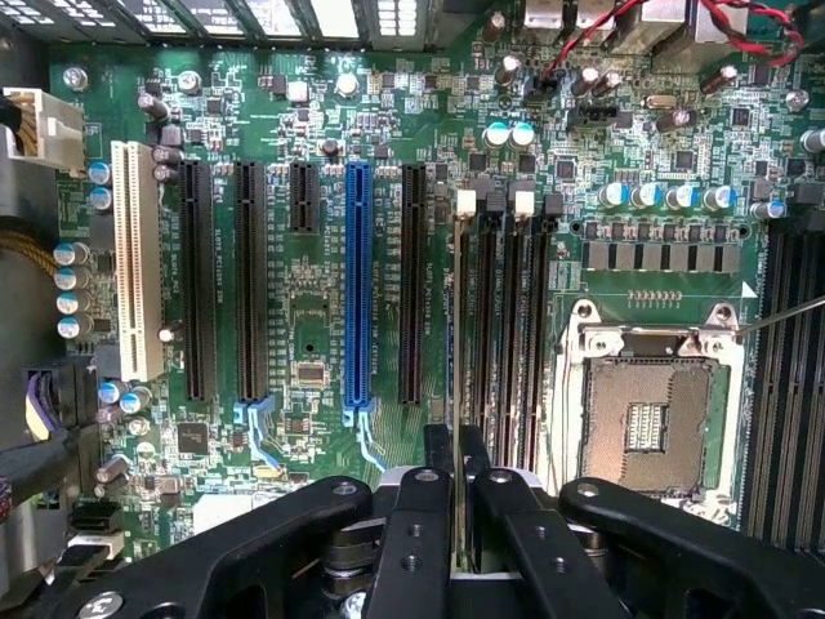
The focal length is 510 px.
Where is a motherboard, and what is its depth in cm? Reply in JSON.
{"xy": [310, 348], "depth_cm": 19.9}
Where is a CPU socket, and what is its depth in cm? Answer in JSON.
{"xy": [651, 419], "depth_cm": 20.3}
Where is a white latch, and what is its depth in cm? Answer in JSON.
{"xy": [465, 201], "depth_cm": 17.6}
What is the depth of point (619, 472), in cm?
20.5
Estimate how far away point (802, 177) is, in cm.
19.5
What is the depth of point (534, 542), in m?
0.084
